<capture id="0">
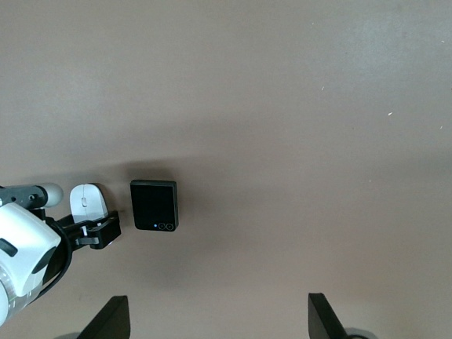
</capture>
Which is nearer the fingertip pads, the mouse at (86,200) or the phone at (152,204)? The phone
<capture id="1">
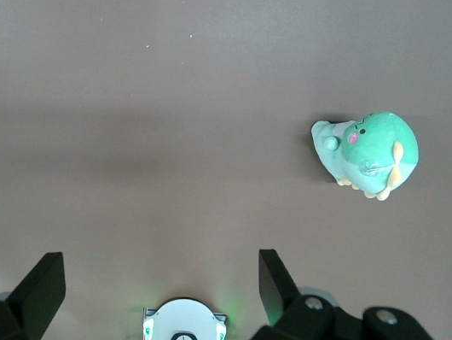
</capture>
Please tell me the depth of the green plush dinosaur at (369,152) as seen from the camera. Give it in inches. 19 inches
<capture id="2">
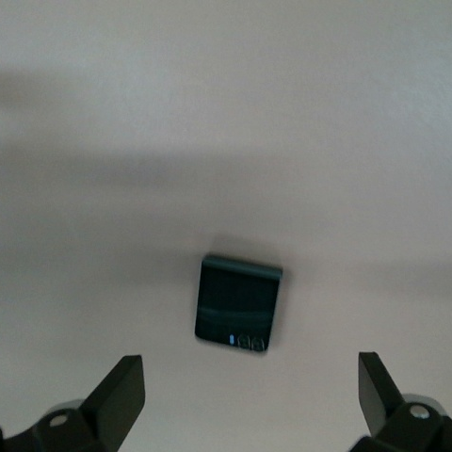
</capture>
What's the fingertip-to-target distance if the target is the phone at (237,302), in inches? 6 inches
